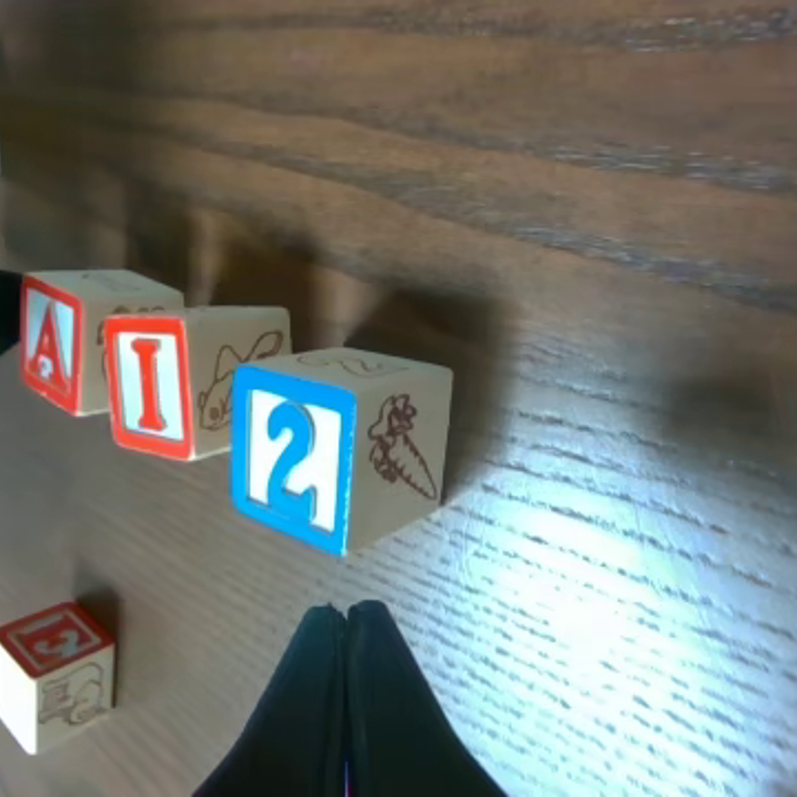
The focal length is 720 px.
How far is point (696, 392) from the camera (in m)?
0.110
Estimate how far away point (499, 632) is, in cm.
14.0
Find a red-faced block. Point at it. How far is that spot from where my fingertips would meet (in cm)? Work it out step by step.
Where the fingertips would meet: at (334, 659), depth ≈ 9.5 cm
Red-faced block: at (56, 669), depth ≈ 22.4 cm
Ahead = object depth - fingertip depth = 22.4 - 9.5 = 12.9 cm
Right of the fingertips ≈ -8.7 cm
Down from the fingertips ≈ 5.1 cm
Total distance = √(ahead² + right² + down²) = √(12.9² + (-8.7)² + 5.1²) = 16.4 cm
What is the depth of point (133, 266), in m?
0.200
